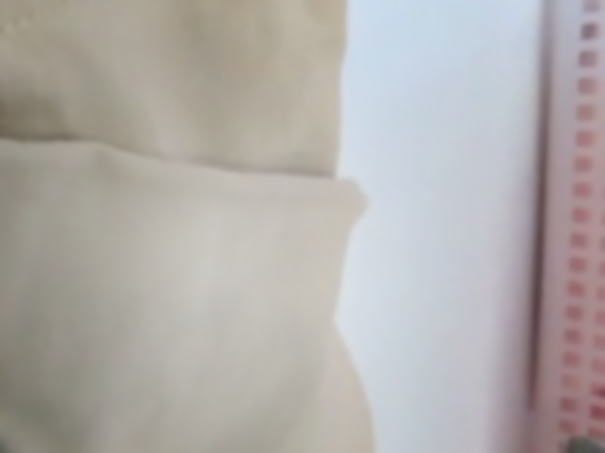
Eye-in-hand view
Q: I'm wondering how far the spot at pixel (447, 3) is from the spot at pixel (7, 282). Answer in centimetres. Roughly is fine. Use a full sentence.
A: From the spot at pixel (7, 282) to the spot at pixel (447, 3) it is 19 cm.
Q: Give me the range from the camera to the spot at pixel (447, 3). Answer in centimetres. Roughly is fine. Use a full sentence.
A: Relative to the camera, the spot at pixel (447, 3) sits at a depth of 30 cm.
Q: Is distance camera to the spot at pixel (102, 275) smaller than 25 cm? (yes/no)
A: Yes.
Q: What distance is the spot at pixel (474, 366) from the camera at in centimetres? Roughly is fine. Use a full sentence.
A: The camera sees the spot at pixel (474, 366) at a depth of 35 cm.
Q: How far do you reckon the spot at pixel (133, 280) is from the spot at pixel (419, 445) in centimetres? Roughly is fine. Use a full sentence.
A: The spot at pixel (133, 280) and the spot at pixel (419, 445) sit about 17 cm from each other.
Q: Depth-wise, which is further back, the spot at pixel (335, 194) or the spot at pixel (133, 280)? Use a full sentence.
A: When the spot at pixel (335, 194) and the spot at pixel (133, 280) are compared by camera distance, the farther is the spot at pixel (335, 194).
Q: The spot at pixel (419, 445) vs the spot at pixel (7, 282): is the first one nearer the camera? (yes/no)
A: No.
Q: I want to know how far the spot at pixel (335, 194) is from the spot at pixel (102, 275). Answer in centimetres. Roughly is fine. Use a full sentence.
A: Between the spot at pixel (335, 194) and the spot at pixel (102, 275), the distance is 6 cm.
